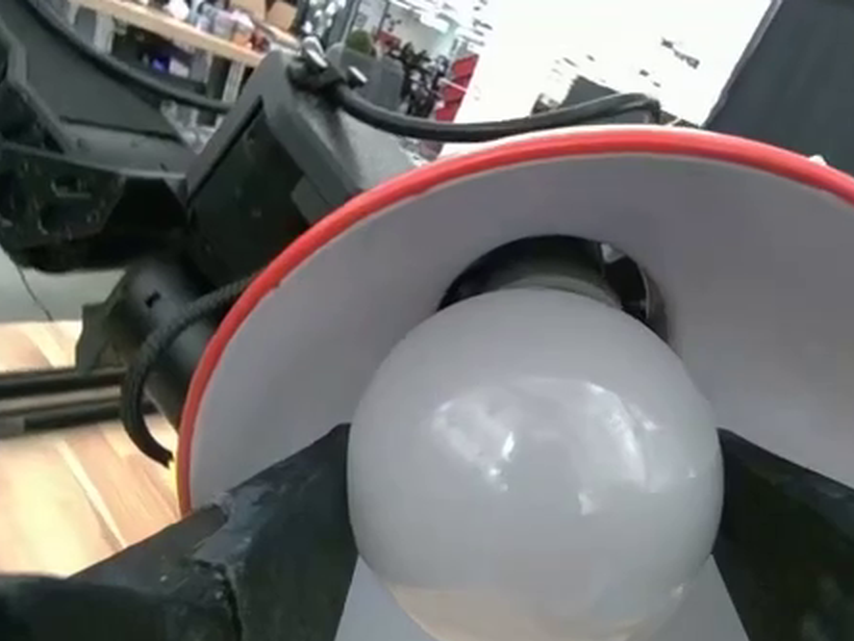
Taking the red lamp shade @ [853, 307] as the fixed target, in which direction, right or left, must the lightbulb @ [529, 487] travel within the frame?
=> right
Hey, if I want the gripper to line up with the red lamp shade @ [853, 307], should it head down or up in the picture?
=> up
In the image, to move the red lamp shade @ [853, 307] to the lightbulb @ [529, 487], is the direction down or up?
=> down
